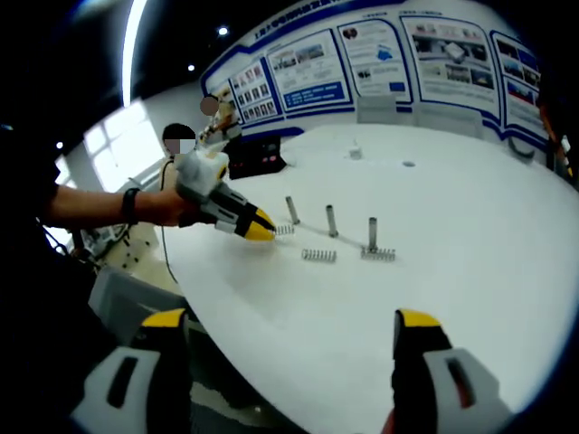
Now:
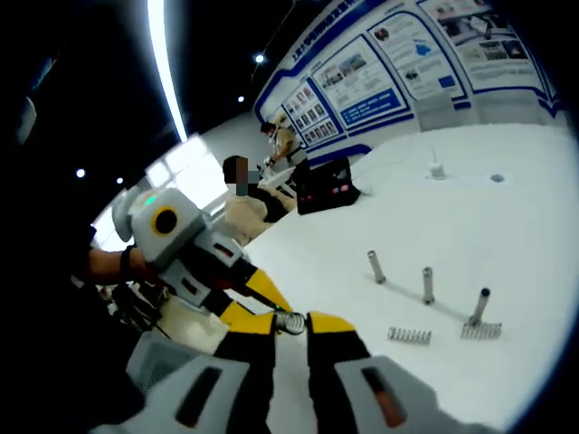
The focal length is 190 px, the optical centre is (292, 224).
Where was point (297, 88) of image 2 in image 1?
[248, 65]
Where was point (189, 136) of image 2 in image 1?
[132, 100]
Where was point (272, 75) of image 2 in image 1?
[228, 49]
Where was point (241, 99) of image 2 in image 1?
[191, 67]
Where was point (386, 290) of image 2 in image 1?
[300, 228]
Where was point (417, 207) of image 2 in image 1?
[332, 176]
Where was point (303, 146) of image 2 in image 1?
[240, 122]
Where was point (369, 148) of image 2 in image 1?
[302, 131]
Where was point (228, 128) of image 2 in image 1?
[170, 96]
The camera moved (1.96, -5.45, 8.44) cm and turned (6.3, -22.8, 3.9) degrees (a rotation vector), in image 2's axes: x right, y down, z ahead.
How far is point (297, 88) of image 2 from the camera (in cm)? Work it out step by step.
In image 1: (248, 65)
Lens distortion: too large to triangulate
Depth by eye ≈ 260.9 cm
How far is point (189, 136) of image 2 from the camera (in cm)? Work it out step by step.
In image 1: (132, 100)
Lens distortion: too large to triangulate
Depth by eye ≈ 362.8 cm
